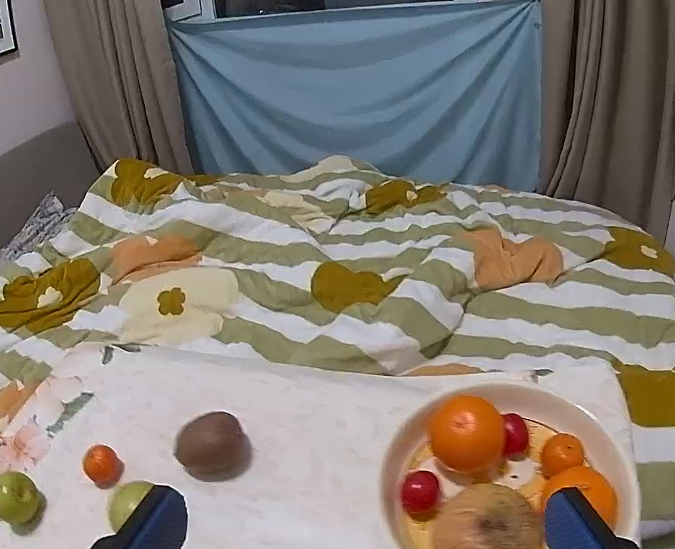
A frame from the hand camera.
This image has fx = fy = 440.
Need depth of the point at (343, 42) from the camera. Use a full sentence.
From the lens, the point at (343, 42) is about 1.369 m away.
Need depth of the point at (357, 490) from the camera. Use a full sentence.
From the lens, the point at (357, 490) is about 0.307 m away.
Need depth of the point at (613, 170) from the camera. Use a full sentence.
From the lens, the point at (613, 170) is about 1.185 m away.
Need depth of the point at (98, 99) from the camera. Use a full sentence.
From the lens, the point at (98, 99) is about 1.458 m away.
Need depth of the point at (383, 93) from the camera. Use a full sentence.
From the lens, the point at (383, 93) is about 1.436 m away.
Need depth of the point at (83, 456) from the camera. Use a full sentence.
From the lens, the point at (83, 456) is about 0.358 m away.
